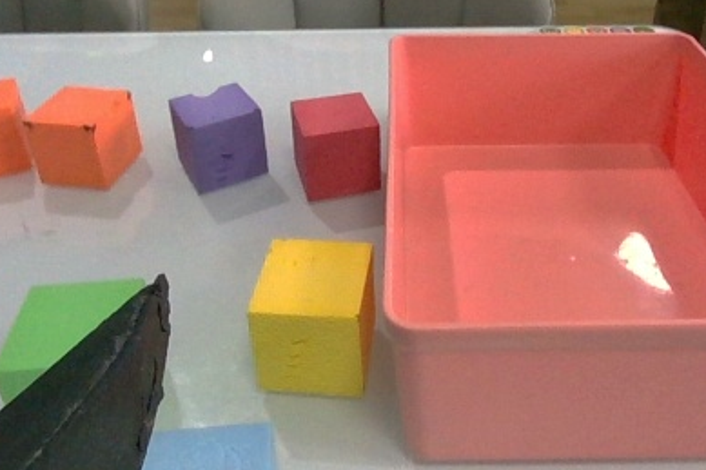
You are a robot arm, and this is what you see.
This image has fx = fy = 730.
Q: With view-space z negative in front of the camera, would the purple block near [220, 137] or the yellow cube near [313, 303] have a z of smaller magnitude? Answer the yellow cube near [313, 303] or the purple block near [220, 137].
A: The yellow cube
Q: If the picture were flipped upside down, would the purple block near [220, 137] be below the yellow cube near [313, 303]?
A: Yes
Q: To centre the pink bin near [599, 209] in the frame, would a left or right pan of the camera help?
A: Right
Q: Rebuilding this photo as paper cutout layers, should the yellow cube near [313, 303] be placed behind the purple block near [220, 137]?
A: No
